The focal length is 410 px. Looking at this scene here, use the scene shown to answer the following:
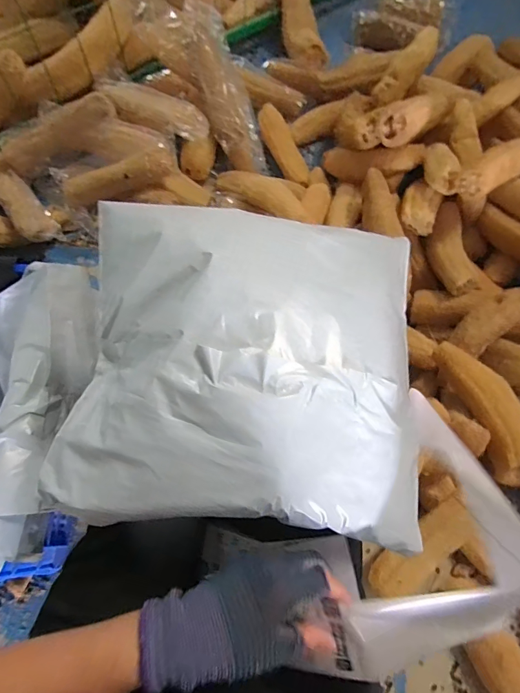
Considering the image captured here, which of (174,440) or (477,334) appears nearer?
(174,440)

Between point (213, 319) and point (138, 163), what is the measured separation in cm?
76.4

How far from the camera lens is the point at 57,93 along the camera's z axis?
1.07 meters

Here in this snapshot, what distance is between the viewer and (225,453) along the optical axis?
0.28 metres

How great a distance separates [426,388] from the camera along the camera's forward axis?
0.84 metres

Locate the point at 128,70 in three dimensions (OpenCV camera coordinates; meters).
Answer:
(-0.333, -0.692, 1.136)

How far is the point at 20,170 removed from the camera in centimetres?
99.5

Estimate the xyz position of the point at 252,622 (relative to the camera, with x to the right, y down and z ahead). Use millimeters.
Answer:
(-5, 186, 252)

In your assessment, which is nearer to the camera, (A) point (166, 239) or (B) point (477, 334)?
(A) point (166, 239)

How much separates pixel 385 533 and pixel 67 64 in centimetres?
121.4

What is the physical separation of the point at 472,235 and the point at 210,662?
0.99 meters

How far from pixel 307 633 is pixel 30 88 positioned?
4.035ft

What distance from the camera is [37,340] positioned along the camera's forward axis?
0.62 m

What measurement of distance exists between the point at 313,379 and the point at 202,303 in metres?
0.10

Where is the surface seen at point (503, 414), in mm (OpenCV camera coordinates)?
(428, 123, 692)

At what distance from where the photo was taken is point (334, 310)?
1.129 ft

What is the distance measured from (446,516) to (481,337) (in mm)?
341

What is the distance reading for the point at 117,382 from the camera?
0.35 m

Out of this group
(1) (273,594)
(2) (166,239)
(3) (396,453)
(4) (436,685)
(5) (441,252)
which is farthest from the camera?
(5) (441,252)

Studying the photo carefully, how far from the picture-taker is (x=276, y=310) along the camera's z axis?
12.94 inches

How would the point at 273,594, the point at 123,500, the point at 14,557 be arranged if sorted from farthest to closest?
the point at 14,557, the point at 123,500, the point at 273,594

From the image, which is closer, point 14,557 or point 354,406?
point 354,406

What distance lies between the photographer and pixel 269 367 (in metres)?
0.30
